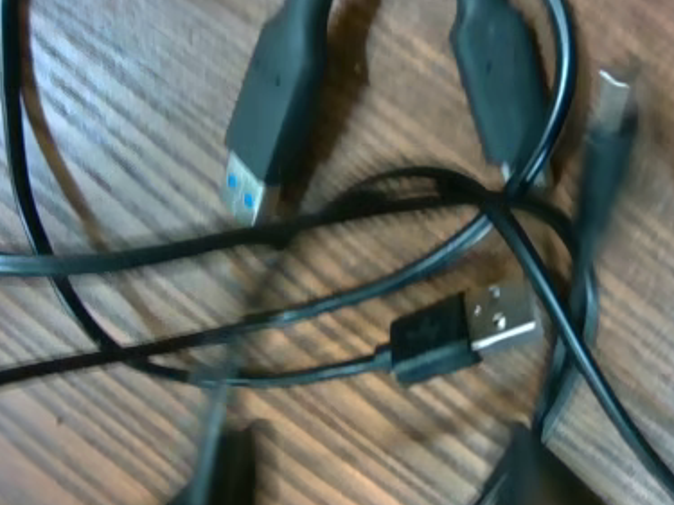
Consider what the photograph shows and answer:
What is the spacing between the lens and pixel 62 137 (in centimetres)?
13.0

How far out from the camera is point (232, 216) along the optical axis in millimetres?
122

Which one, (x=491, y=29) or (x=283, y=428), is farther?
(x=283, y=428)

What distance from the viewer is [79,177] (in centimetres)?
13.3

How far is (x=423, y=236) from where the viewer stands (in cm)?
11.1

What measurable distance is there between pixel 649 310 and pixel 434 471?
61mm

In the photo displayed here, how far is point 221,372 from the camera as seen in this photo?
141 millimetres

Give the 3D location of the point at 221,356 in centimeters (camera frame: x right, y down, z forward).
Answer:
(-2.6, 2.4, 14.0)

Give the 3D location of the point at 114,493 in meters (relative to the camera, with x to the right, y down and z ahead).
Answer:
(-0.062, 0.068, 0.173)

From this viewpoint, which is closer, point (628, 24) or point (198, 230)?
point (628, 24)

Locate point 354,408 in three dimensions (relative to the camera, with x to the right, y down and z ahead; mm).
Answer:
(4, 35, 133)

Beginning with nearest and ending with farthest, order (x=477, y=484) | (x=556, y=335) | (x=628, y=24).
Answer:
(x=628, y=24)
(x=556, y=335)
(x=477, y=484)

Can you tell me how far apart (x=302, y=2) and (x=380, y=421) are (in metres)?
0.089

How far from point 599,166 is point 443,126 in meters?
0.028

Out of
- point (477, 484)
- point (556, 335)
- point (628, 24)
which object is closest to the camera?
point (628, 24)

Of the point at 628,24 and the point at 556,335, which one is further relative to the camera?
the point at 556,335

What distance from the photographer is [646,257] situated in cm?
9.9

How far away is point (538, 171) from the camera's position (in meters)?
0.096

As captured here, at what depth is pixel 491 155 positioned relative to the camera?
97 millimetres

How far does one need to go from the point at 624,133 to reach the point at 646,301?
0.103 ft

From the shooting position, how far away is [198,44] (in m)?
0.111

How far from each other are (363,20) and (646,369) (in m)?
0.083
